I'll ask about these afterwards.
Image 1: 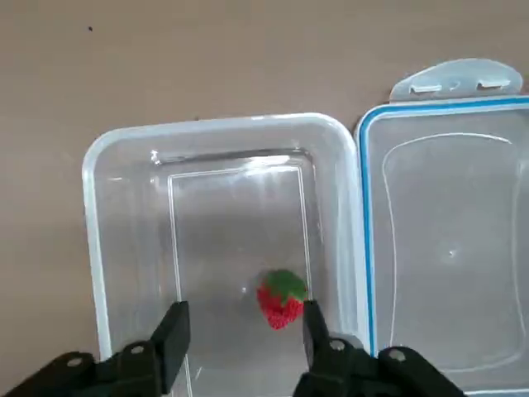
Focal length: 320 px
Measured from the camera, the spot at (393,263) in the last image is 21.3 cm away.
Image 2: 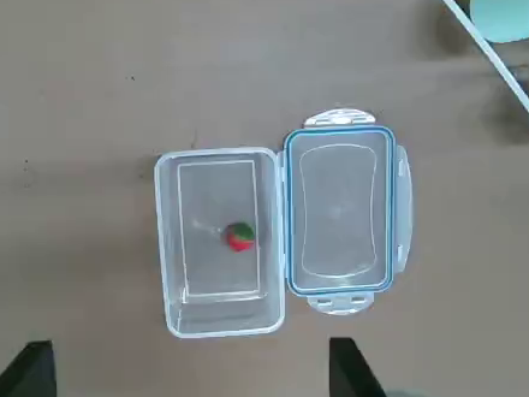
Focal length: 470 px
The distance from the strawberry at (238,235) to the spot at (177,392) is 22.1 cm.
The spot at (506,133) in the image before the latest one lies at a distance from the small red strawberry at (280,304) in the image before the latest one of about 18.3 cm.
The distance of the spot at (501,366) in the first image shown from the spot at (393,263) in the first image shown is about 10.3 cm.
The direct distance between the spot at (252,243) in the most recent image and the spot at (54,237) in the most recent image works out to 23.5 cm.
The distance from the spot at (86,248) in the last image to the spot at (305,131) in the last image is 29.3 cm.
